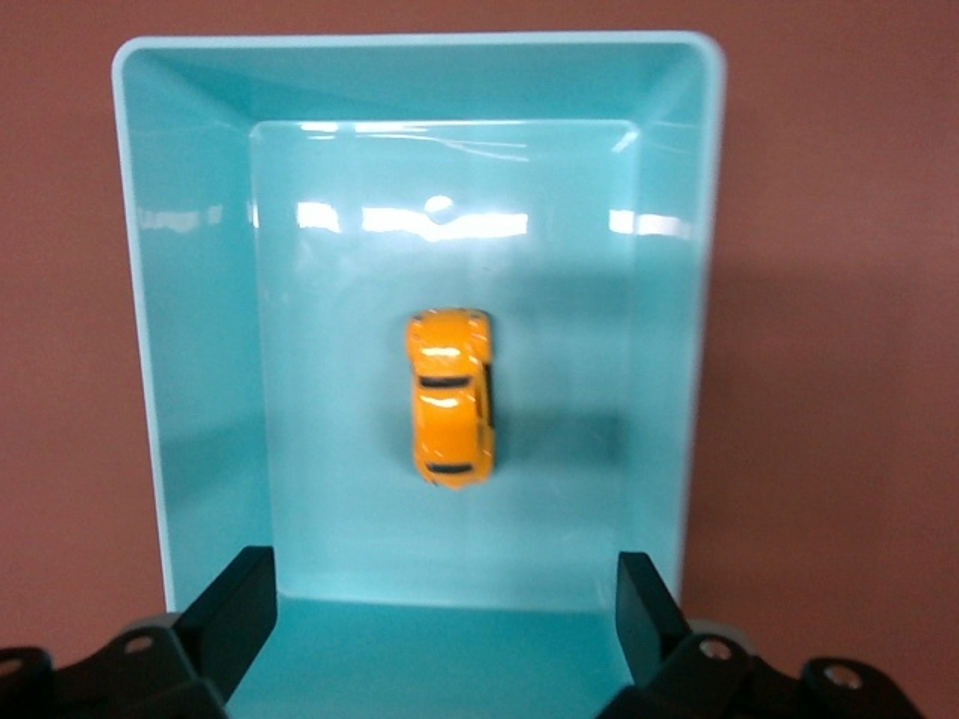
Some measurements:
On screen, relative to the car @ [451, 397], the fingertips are lower.
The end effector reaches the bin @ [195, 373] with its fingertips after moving 13.8 centimeters left, 4.6 centimeters up and 13.6 centimeters forward.
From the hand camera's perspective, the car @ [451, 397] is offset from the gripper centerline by 3.2 centimeters up.
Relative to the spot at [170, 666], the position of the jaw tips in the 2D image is higher.
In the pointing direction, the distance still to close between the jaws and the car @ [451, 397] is 15.3 centimeters.
